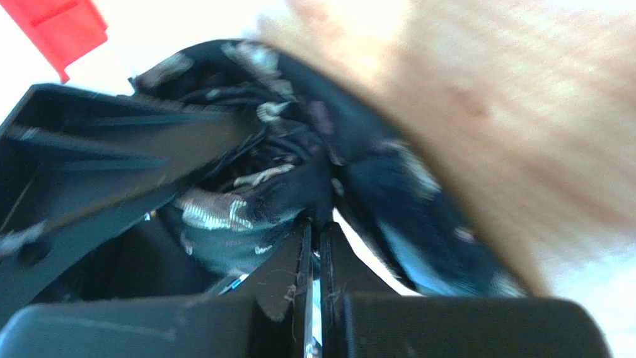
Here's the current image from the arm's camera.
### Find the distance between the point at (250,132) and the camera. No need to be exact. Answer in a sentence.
It's about 0.14 meters away.

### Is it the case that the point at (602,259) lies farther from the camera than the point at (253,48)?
nope

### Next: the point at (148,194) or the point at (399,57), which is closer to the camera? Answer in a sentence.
The point at (399,57) is in front.

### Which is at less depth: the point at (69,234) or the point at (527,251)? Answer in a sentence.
I'd say the point at (527,251).

